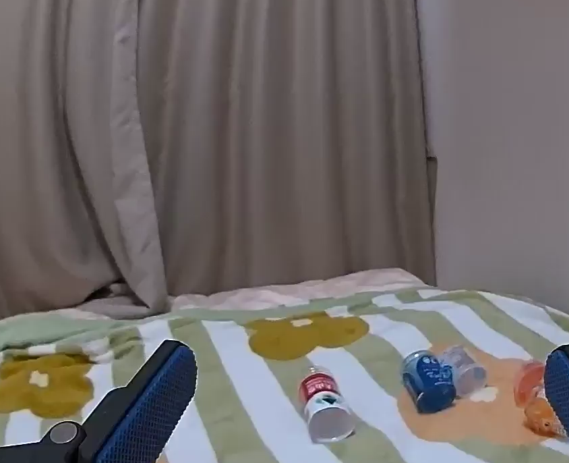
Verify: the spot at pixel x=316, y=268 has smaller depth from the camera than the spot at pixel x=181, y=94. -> no
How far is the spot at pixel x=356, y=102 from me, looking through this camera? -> ~1.33 meters
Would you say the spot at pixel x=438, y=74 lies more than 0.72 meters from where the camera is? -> yes
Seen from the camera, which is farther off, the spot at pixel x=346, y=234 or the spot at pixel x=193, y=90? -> the spot at pixel x=346, y=234
